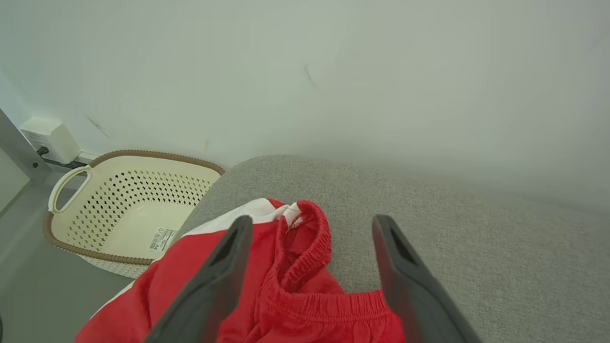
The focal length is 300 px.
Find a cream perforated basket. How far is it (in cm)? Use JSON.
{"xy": [117, 223], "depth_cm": 62.8}
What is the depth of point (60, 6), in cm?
41.8
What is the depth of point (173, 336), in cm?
6.4
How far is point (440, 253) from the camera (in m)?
0.247
